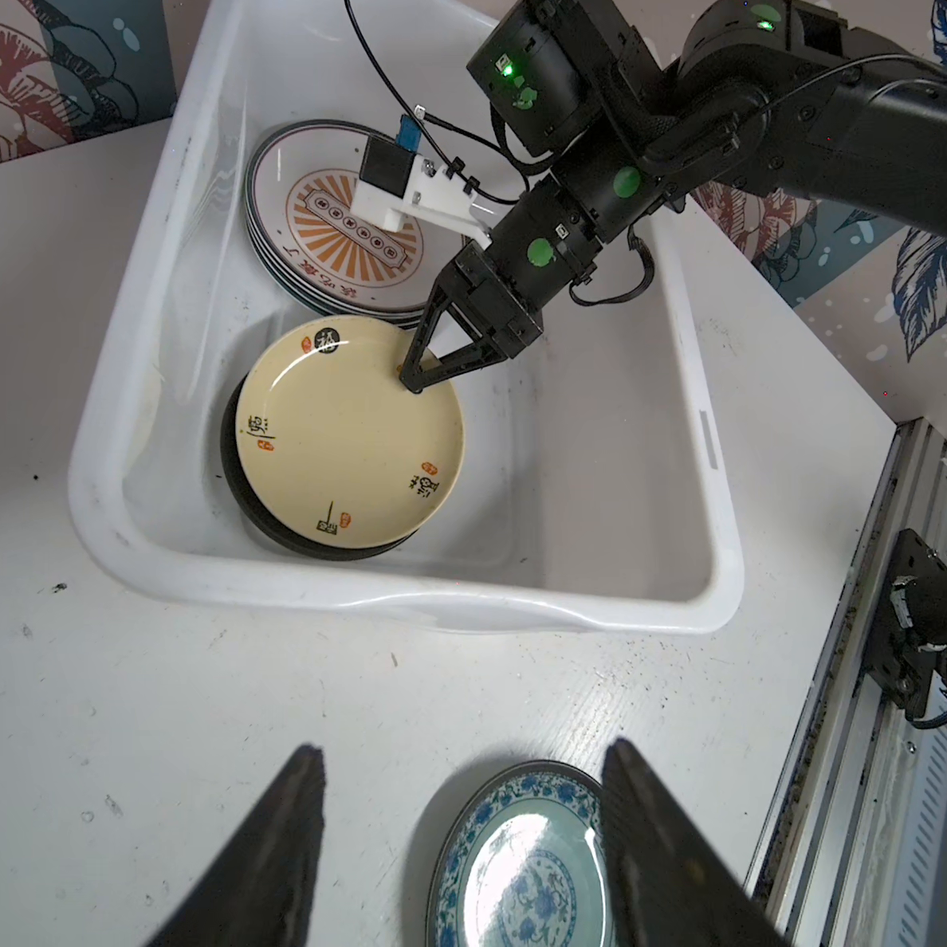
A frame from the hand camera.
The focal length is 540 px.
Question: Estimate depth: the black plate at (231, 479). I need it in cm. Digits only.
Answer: 32.9

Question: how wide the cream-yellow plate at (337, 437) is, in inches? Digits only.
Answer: 5.5

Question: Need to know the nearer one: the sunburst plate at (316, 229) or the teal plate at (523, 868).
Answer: teal plate

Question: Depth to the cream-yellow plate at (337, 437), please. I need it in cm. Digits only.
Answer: 37.7

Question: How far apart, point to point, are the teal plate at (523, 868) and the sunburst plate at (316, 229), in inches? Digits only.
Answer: 17.3

